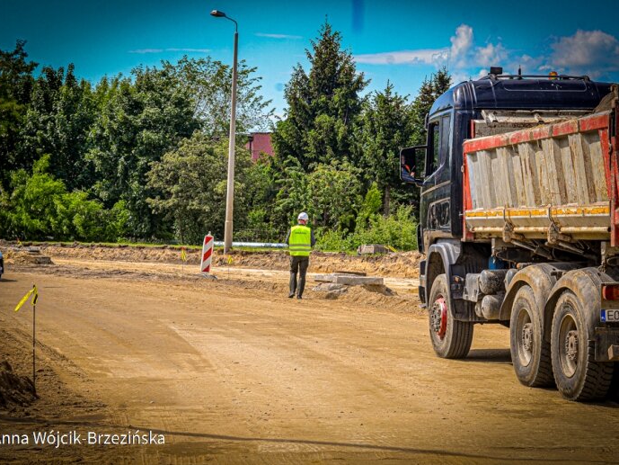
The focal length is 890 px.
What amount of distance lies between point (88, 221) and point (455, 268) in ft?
120

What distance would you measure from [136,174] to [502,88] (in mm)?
37596

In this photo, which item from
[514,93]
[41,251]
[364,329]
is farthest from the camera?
[41,251]

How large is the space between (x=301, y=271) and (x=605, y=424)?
1378cm

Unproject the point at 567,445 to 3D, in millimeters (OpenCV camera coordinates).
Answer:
(2059, 1701, 7070)

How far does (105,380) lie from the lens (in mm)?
10109

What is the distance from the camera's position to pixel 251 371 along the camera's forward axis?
10.7 meters

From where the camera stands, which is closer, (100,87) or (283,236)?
(283,236)

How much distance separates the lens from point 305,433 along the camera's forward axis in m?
7.48

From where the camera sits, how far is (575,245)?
960 cm

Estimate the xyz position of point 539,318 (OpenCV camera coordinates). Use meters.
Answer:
(2.51, 0.94, 9.65)

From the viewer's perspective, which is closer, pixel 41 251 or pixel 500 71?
pixel 500 71

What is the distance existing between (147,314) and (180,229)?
1150 inches

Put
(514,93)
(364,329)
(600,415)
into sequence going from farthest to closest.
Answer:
(364,329) → (514,93) → (600,415)

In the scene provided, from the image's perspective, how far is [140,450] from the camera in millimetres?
6863

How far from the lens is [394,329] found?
15.6 metres

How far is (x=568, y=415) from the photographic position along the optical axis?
833cm

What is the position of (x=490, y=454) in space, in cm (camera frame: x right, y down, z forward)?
(139, 171, 680)

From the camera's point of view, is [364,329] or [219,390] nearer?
[219,390]

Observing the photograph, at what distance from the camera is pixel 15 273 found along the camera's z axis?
28391mm

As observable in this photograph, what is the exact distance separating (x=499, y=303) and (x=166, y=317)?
755 centimetres

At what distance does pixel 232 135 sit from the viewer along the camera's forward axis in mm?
33531

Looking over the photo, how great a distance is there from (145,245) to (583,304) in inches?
1296
